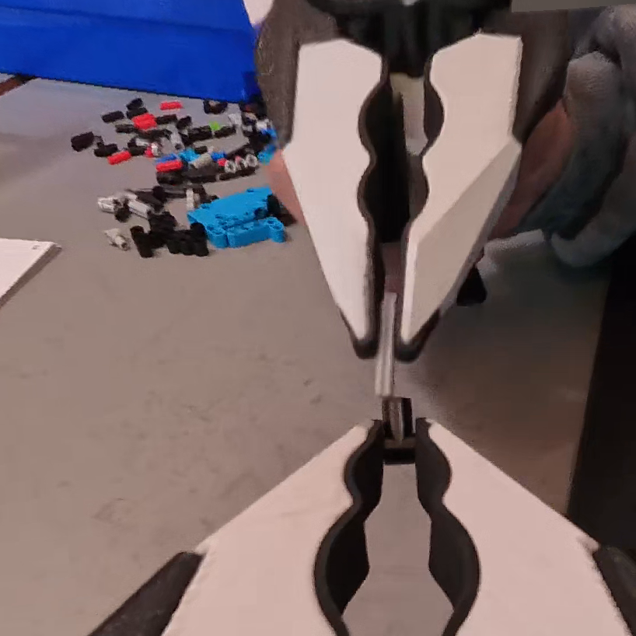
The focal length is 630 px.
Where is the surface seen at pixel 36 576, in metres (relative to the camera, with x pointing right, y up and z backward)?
(-0.098, -0.092, -0.218)

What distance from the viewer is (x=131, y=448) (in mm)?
267

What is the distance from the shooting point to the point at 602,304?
32.7 cm

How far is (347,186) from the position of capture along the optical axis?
0.172 meters

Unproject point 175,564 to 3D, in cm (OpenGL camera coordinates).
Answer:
(-2.1, -3.7, -8.9)

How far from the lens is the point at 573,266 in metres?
0.341

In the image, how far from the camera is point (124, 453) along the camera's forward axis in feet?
0.867

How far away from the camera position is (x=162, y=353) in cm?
31.8

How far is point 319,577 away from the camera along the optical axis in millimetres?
83

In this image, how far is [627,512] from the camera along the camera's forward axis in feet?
0.636

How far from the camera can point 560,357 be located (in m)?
0.294
